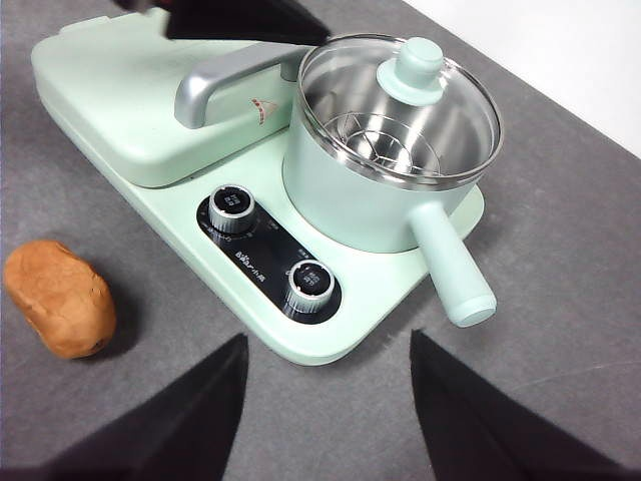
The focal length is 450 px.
Suppose the camera faces due south. Is the potato on the west or east side of the nudged handle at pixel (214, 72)? Answer: east
Ranking the objects by how close they appear to the image's bottom edge, closest first, does the lid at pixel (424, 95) rank above the potato? Answer: no
If the gripper slid straight sideways into the nudged handle, which side of the nudged handle, as the camera sees it, would not take the hit, right or left? Answer: left
To carry something from the lid over to the potato, which direction in the camera image does the arm travel, right or left? Answer: left
If you crop this photo a little at a time from the bottom edge, which of the potato or the nudged handle gets cut off first? Answer: the potato
Seen from the wrist camera, if the gripper carried a box over to the lid, which way would the gripper move, right or left? Answer: right
